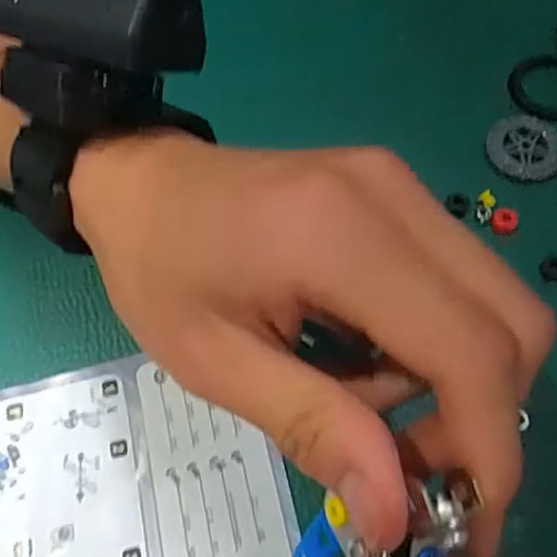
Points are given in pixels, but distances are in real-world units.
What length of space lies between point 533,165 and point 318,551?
19.4cm

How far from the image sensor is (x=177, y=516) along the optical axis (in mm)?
208

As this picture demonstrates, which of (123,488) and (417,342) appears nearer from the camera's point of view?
(417,342)

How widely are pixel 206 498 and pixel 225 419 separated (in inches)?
1.09

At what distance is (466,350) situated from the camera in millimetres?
118

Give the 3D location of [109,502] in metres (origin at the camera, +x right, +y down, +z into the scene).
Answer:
(-0.058, 0.078, 0.210)

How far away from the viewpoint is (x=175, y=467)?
0.21 m

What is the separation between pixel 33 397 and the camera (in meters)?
0.23

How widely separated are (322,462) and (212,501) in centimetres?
9.7

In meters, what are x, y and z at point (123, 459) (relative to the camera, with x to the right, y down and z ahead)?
(-0.055, 0.065, 0.216)

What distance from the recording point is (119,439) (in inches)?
8.64

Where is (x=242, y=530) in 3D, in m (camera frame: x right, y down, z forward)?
(-0.012, 0.086, 0.205)

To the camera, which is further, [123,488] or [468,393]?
[123,488]

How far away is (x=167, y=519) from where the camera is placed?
207 millimetres

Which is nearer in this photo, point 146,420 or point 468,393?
point 468,393

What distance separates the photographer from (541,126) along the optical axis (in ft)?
0.88

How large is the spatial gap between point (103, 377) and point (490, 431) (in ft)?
0.50

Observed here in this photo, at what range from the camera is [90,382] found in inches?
8.88

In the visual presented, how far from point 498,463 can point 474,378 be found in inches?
0.72

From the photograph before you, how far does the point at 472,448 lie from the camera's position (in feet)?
0.39

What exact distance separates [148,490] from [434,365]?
0.437 feet
